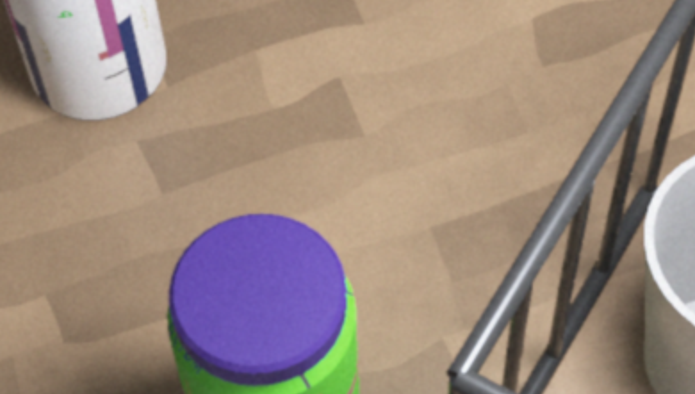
Q1. How far is the jar at column 268, row 359 from pixel column 147, row 291? Give it in inches. Leave out the unit.
A1. 7.0

Q2. How far is pixel column 191, row 275 from pixel column 127, row 77? Give it in inches. Leave out the unit.
A2. 7.7

Q3. How far is pixel column 332, row 186 from pixel column 653, row 300? Give it in inches. Leave out the unit.
A3. 7.1

Q4. How far is pixel column 298, row 198 from pixel column 371, row 15? Give it in inches. Leave out the unit.
A4. 4.3

Q5. How far back from the lens is the jar at column 268, row 359? Give it in inches. Leave out the unit.
A5. 21.8

Q6. Looking at this photo, is pixel column 653, row 300 or pixel column 371, row 15 farther from where the picture was taken?
A6. pixel column 371, row 15

Q7. Is pixel column 191, row 275 located more distant from the camera compared to pixel column 127, row 77? Return a boolean.
A7. false

